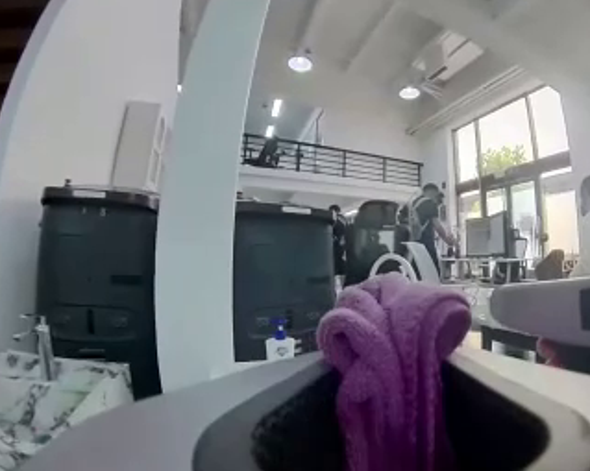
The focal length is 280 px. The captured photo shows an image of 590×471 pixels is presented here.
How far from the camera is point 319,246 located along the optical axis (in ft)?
4.238

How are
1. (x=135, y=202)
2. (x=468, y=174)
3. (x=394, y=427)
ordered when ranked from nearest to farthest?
(x=394, y=427)
(x=135, y=202)
(x=468, y=174)

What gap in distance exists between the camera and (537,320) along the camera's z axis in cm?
9.8

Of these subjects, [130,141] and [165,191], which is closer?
[165,191]

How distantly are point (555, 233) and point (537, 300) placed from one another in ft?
18.544

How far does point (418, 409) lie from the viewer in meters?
0.072

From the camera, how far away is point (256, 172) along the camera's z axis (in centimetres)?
559.8

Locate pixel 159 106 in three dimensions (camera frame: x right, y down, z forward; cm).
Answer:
(-111.2, -97.9, 211.8)

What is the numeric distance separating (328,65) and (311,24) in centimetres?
135.1

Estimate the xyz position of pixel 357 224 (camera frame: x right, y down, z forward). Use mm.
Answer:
(361, -63, 1605)

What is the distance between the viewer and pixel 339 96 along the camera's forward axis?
6.291 m

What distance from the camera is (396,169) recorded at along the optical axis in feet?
22.296

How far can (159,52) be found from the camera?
239.4 cm

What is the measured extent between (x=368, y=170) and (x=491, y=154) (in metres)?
3.002

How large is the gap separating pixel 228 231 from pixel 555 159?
18.439ft

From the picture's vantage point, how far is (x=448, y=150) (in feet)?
19.895

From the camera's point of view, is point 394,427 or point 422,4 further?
point 422,4

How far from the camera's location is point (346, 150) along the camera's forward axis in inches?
255.98

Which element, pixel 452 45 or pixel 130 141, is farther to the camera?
pixel 452 45

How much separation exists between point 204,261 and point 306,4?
18.738 ft

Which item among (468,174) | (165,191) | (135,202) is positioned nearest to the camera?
(165,191)

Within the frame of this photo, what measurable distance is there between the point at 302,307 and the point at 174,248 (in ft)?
2.030

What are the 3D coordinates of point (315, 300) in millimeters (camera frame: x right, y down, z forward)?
(84, 292, 1264)
